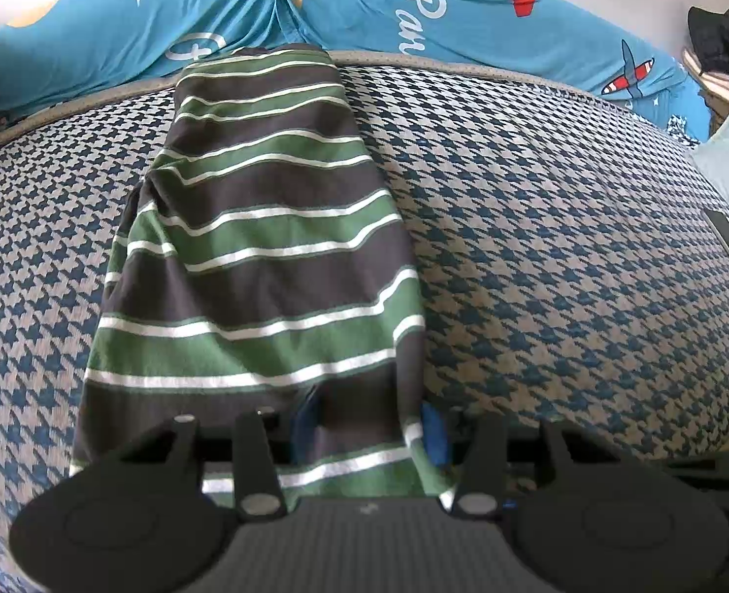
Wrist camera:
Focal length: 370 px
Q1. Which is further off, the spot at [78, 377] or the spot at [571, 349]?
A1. The spot at [571, 349] is the farther one.

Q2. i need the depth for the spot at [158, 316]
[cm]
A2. About 16.7 cm.

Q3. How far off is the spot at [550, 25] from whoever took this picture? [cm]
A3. I'd estimate 41.0 cm.

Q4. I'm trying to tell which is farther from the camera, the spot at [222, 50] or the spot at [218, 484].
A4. The spot at [222, 50] is further away.

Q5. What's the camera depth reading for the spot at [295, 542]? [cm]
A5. Looks like 4.9 cm.

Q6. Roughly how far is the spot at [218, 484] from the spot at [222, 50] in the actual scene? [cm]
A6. It's about 45.9 cm.

